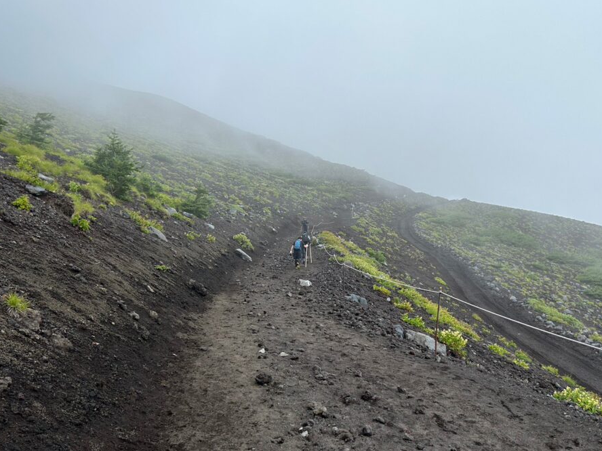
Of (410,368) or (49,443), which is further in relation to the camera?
(410,368)

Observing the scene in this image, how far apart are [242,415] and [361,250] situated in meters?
21.6

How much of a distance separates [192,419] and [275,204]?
3471 centimetres

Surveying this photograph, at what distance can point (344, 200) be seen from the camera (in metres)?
59.9

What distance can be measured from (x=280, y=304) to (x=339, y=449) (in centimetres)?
787

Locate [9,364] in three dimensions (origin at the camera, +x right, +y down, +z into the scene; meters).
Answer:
(-4.17, 2.00, 5.28)

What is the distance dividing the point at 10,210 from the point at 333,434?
32.2 feet

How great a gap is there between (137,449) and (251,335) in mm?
4915

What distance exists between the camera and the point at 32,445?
446cm

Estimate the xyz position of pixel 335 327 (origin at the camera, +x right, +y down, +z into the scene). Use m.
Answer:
(1.15, 3.33, 11.49)

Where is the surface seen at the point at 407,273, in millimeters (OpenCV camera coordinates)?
(7573, 3445, 24708)

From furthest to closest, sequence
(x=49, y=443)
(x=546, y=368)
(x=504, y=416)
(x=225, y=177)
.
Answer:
(x=225, y=177) > (x=546, y=368) > (x=504, y=416) > (x=49, y=443)

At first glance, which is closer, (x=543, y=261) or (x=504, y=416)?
(x=504, y=416)

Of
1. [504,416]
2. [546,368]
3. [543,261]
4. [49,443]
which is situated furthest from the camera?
[543,261]

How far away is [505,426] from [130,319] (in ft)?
28.0

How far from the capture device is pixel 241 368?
8166mm

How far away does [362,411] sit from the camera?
6820 millimetres

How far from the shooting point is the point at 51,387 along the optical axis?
543 cm

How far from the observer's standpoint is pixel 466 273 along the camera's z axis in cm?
2960

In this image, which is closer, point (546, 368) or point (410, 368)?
point (410, 368)

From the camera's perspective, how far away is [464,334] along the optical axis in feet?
45.2

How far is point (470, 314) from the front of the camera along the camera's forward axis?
751 inches

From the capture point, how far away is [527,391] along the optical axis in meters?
9.43
